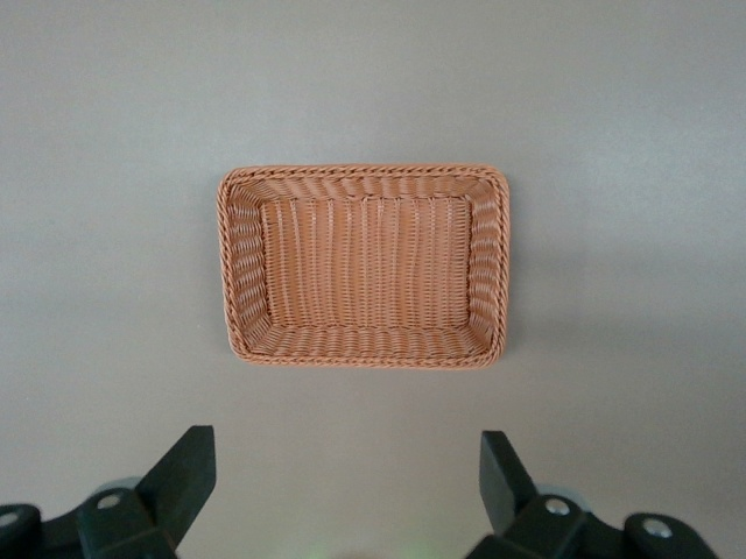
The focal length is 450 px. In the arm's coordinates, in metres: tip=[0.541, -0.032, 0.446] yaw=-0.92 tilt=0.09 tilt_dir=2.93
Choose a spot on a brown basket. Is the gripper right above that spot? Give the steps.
Brown basket: at (358, 264)
Going straight down, the gripper lands at: (392, 282)
Offset right in the image ≈ -0.045 m
Offset up in the image ≈ 0.024 m
Image right, in the arm's axes = (cos(yaw), sin(yaw)) = (cos(-0.92), sin(-0.92)) = (0.606, -0.796)
Image up, in the arm's axes = (-sin(yaw), cos(yaw)) = (0.796, 0.606)
Move = offset right * image right + offset up * image up = -0.045 * (0.606, -0.796) + 0.024 * (0.796, 0.606) = (-0.008, 0.050) m
New position = tip + move = (0.541, -0.032) + (-0.008, 0.050) = (0.533, 0.018) m
Length of the move = sqrt((-0.008)^2 + 0.050^2) = 0.051 m
Lined up (within 0.02 m)? 0.051 >= 0.02, so no
